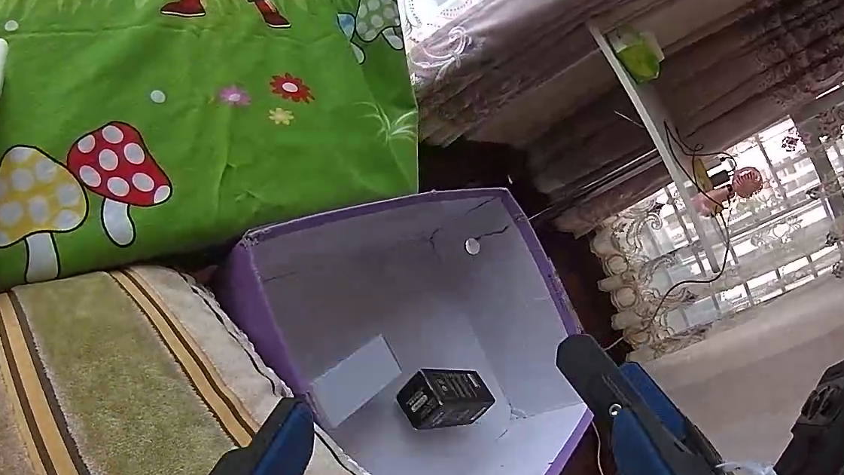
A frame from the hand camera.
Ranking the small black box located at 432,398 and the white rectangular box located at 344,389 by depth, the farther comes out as the small black box.
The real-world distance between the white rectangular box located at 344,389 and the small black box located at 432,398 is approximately 4 inches.
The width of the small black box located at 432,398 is 2 inches.
